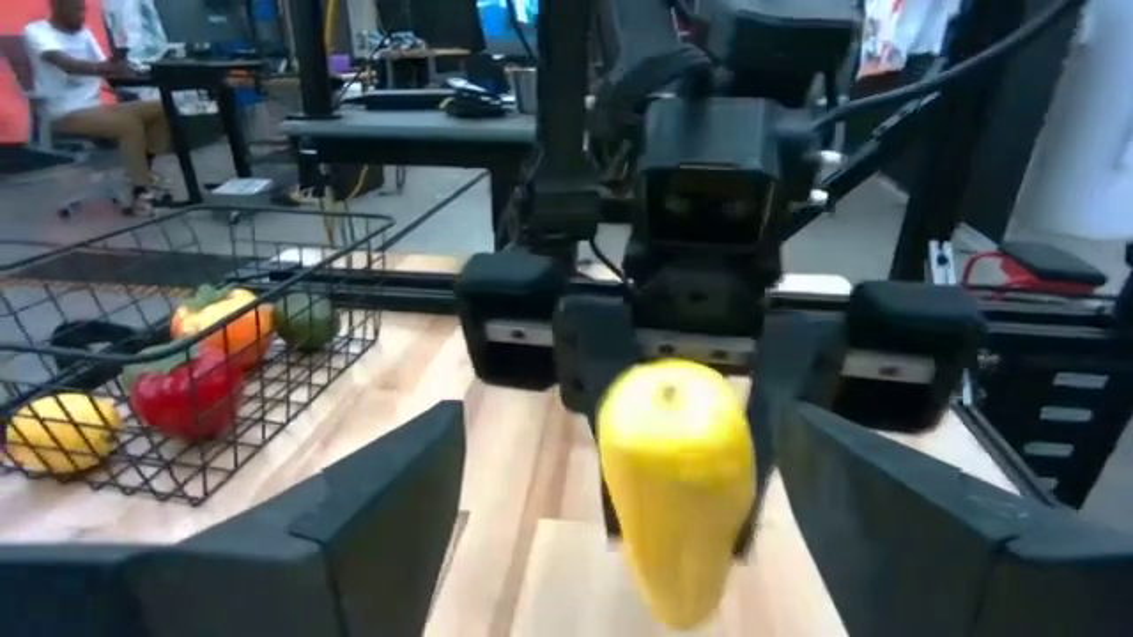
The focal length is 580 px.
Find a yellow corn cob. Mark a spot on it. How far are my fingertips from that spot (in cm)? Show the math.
Where the fingertips would meet: at (624, 424), depth ≈ 11.0 cm
Yellow corn cob: at (675, 434), depth ≈ 13.9 cm
Ahead = object depth - fingertip depth = 13.9 - 11.0 = 2.9 cm
Right of the fingertips ≈ 1.5 cm
Down from the fingertips ≈ 0.8 cm
Straight-line distance = sqrt(ahead^2 + right^2 + down^2) = sqrt(2.9^2 + 1.5^2 + 0.8^2) = 3.4 cm
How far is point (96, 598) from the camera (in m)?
0.036
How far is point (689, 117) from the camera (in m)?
0.197
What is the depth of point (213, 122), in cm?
411.0
